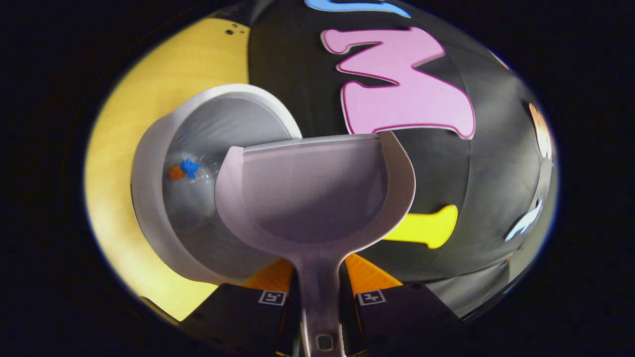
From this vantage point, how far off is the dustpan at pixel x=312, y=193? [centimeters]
17.0 centimeters

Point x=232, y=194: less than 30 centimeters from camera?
yes

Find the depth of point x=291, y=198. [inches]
6.7 inches

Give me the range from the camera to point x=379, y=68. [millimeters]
248 millimeters

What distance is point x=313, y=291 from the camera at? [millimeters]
82 millimeters

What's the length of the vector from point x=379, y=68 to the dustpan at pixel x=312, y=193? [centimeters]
34.6 centimeters

